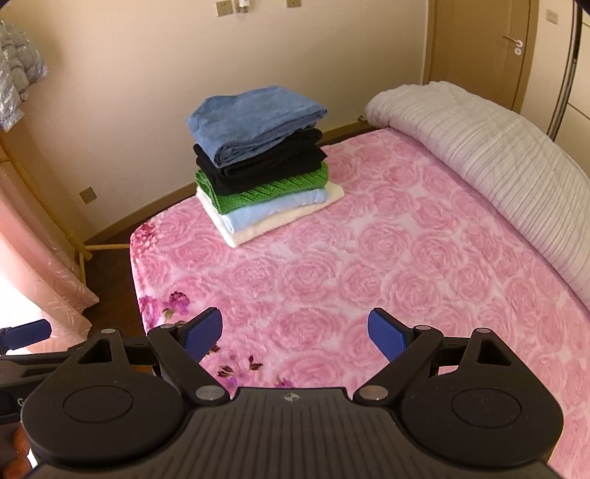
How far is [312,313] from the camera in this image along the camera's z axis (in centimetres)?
50.3

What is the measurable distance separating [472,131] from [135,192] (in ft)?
5.393

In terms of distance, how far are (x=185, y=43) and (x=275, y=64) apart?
1.669 ft

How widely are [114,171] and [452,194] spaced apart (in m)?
1.557

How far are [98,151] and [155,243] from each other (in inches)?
37.45

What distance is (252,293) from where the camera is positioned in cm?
53.4

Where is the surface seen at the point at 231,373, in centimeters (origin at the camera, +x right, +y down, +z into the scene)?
(-10.9, 21.3, 44.0)

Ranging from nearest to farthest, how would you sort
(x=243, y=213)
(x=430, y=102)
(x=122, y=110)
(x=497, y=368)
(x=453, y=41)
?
(x=497, y=368), (x=243, y=213), (x=430, y=102), (x=122, y=110), (x=453, y=41)

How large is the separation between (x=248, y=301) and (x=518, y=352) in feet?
1.884

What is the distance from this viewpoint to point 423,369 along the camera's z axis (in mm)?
69

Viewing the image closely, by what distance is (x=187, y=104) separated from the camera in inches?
47.38

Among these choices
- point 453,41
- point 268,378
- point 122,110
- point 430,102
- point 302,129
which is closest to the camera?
point 268,378

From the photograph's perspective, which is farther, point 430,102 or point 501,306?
point 430,102

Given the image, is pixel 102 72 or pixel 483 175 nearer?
pixel 483 175

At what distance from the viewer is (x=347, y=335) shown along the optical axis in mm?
473

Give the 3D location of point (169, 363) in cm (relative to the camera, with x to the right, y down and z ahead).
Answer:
(-3.6, 3.2, 6.9)

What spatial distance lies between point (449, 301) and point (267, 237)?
1.377 ft

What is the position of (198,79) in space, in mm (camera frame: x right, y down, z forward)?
(-478, -871, 1139)

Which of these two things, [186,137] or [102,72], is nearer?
[102,72]

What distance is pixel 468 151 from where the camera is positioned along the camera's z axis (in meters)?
0.660

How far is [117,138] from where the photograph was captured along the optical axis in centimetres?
112.0

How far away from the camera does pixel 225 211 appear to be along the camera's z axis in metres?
0.566

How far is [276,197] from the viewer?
596mm
